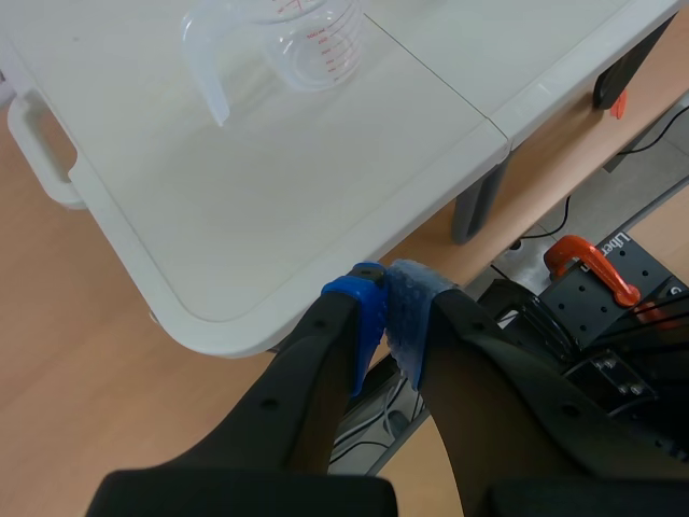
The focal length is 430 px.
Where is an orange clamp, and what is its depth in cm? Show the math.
Pixel: (587, 263)
Endpoints: (549, 249), (637, 287)
Apparent span = √((637 − 549)² + (287 − 249)²) = 96 px
Physical span ≈ 10.0 cm
Distance from the camera = focal length × physical span / apparent span = 430 × 10.0 / 96 = 44.8 cm
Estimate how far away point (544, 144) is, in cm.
51.6
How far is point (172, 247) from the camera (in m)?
0.318
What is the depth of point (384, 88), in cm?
32.6
